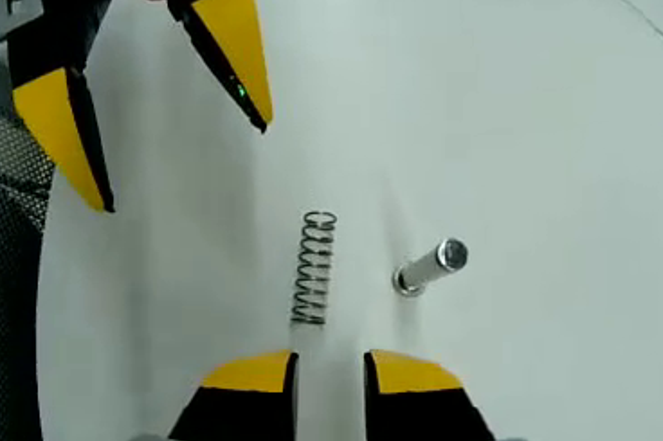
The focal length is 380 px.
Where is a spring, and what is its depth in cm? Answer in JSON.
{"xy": [316, 247], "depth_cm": 17.9}
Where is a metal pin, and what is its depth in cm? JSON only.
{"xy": [447, 256], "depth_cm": 12.2}
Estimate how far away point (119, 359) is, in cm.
14.6
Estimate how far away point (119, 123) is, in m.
0.200
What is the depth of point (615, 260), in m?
0.187
